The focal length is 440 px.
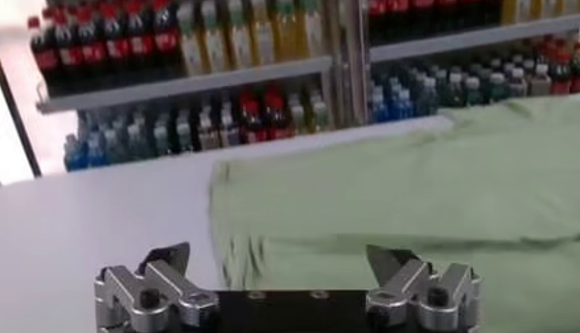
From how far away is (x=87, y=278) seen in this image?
40.1 cm

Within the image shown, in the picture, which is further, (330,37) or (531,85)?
(531,85)

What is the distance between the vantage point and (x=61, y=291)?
0.39 metres

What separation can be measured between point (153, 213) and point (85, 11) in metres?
0.97

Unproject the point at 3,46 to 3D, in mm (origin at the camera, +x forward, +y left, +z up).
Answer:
(1640, 1161, 482)

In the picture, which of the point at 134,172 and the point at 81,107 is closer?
the point at 134,172

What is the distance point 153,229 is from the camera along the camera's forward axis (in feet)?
1.51

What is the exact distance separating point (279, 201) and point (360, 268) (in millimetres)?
136

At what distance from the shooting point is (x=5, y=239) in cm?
46.8

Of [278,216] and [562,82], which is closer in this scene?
[278,216]

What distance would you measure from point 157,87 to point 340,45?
539 mm

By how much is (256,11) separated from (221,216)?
2.971ft

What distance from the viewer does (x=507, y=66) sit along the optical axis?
1.45m

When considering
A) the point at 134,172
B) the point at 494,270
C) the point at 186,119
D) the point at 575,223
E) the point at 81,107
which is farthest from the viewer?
the point at 186,119

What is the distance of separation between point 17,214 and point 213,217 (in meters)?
0.26

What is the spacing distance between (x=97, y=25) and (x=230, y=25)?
1.250ft

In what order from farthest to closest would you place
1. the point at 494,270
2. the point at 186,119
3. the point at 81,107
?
the point at 186,119, the point at 81,107, the point at 494,270

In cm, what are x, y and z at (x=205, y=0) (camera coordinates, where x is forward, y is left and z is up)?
(128.3, 25.8, 50.3)

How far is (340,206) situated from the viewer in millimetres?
461

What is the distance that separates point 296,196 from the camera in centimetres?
48.7

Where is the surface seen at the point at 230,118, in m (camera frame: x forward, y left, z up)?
(1.348, 0.188, 0.151)

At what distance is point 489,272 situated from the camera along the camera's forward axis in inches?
14.07

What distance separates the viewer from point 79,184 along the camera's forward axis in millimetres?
567
